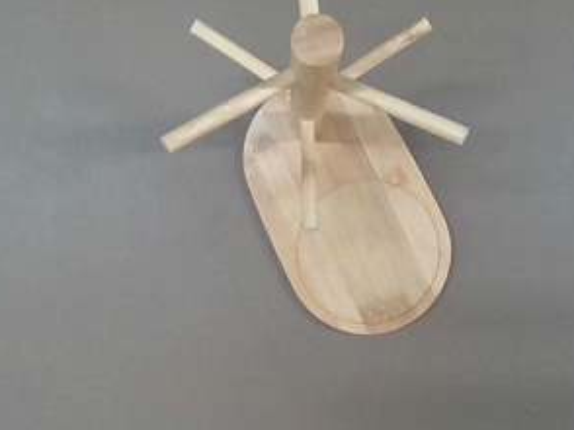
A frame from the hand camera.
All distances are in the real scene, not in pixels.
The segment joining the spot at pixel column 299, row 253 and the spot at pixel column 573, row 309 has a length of 24 cm.
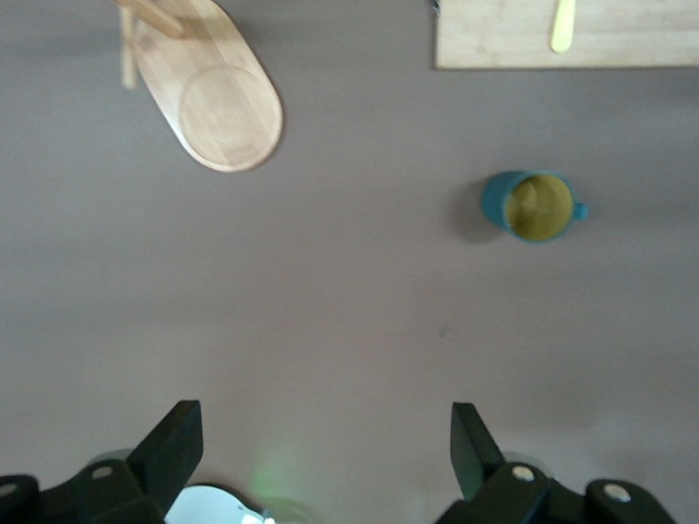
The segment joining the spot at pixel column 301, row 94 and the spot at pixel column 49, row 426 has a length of 63 cm.
